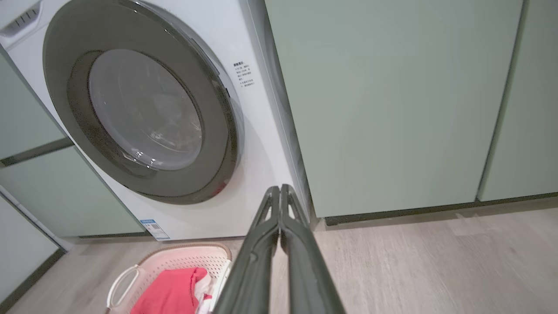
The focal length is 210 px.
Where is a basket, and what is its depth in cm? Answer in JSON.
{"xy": [206, 255], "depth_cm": 59.2}
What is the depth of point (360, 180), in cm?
54.8
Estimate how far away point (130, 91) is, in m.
0.517
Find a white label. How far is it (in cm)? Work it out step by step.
Pixel: (150, 225)
Opposite edges: (145, 219), (164, 239)
Size in the image = √((164 − 145)² + (239 − 219)²) = 28 px
Physical size ≈ 10.7 cm
Distance from the camera = focal length × physical size ÷ size in the image = 210 × 10.7 ÷ 28 = 80.2 cm
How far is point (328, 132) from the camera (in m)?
0.484
